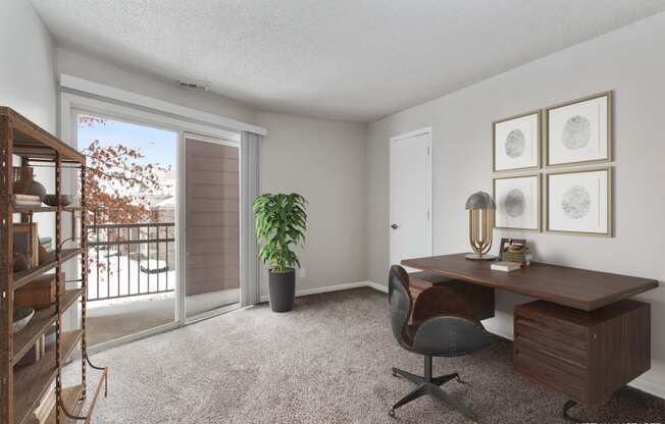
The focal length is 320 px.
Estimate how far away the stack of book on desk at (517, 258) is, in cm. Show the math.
Edges: (502, 252), (531, 260)
Physical span ≈ 23.7 cm
Span in the image = sqrt((531 - 502)^2 + (260 - 252)^2) = 30 px
Depth = focal length * physical span / span in the image = 320 * 23.7 / 30 = 252.8 cm
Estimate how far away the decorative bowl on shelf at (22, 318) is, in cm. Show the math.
Edges: (17, 308), (17, 332)
Physical span ≈ 9.4 cm
Span in the image = 332 - 308 = 24 px
Depth = focal length * physical span / span in the image = 320 * 9.4 / 24 = 125.3 cm
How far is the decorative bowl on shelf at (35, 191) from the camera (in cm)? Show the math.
Edges: (28, 186), (46, 193)
Physical span ≈ 8.9 cm
Span in the image = sqrt((46 - 28)^2 + (193 - 186)^2) = 19 px
Depth = focal length * physical span / span in the image = 320 * 8.9 / 19 = 149.9 cm
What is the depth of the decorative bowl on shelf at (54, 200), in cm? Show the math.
Edges: (42, 200), (71, 200)
Physical span ≈ 14.5 cm
Span in the image = 71 - 42 = 29 px
Depth = focal length * physical span / span in the image = 320 * 14.5 / 29 = 160.0 cm
